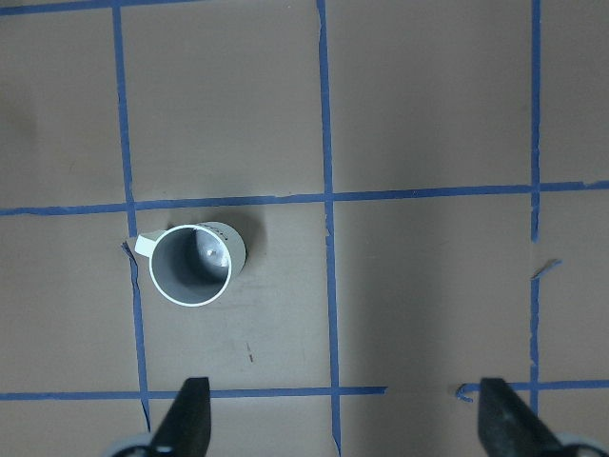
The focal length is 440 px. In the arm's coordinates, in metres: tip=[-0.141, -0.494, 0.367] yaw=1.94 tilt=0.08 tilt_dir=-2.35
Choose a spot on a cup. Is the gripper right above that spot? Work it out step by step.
Cup: pixel (195, 257)
Spot straight below the gripper: (330, 265)
Gap right in the image ≈ -0.165 m
Gap up in the image ≈ 0.012 m
Image right, in the arm's axes = (cos(yaw), sin(yaw)) = (cos(1.94), sin(1.94)) = (-0.361, 0.933)
Image up, in the arm's axes = (-sin(yaw), cos(yaw)) = (-0.933, -0.361)
Move = gap right * image right + gap up * image up = -0.165 * (-0.361, 0.933) + 0.012 * (-0.933, -0.361) = (0.048, -0.158) m
Goal = tip + move = (-0.141, -0.494) + (0.048, -0.158) = (-0.093, -0.652) m
Distance to move = sqrt(0.048^2 + (-0.158)^2) = 0.165 m
Lined up (within 0.02 m)? 0.165 >= 0.02, so no
